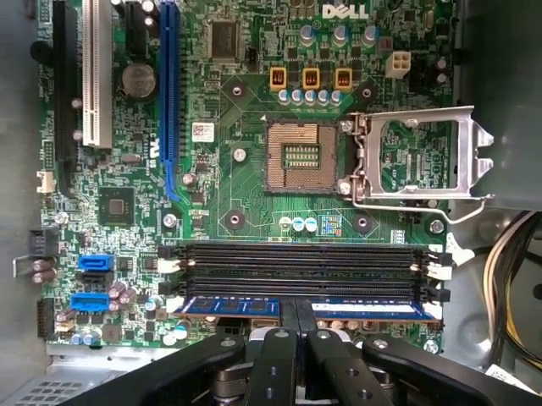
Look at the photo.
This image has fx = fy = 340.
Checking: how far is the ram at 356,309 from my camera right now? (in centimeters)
Roughly 18 centimeters
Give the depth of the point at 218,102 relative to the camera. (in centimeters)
Roughly 19 centimeters
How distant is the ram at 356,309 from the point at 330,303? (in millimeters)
Roughly 14 millimeters
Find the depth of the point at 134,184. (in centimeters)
Roughly 20 centimeters
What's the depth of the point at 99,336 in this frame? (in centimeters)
Roughly 20 centimeters
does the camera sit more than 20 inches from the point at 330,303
No
